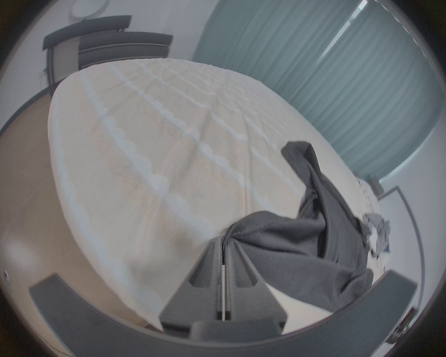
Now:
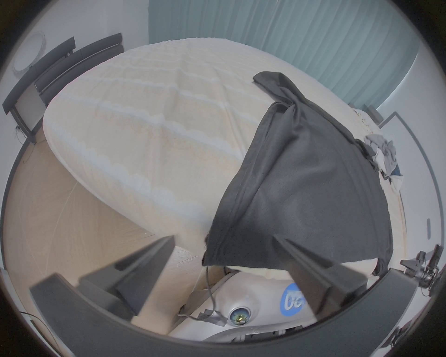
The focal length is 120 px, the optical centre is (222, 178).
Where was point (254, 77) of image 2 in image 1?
[281, 143]
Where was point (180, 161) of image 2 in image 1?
[173, 262]
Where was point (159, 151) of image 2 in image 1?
[151, 240]
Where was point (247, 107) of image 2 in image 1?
[268, 189]
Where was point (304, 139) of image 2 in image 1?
[313, 238]
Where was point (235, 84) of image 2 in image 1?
[262, 149]
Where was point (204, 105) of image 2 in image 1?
[222, 176]
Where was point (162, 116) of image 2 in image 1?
[167, 181]
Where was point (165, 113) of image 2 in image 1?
[171, 177]
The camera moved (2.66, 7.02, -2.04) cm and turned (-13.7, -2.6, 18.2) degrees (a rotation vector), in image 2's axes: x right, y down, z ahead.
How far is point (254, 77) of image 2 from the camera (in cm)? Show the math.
Same point in image 1: (281, 143)
Lens distortion: too large to triangulate
Estimated depth ≈ 22.8 cm
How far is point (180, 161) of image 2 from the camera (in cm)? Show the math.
Same point in image 1: (173, 262)
Lens distortion: too large to triangulate
Estimated depth ≈ 11.5 cm
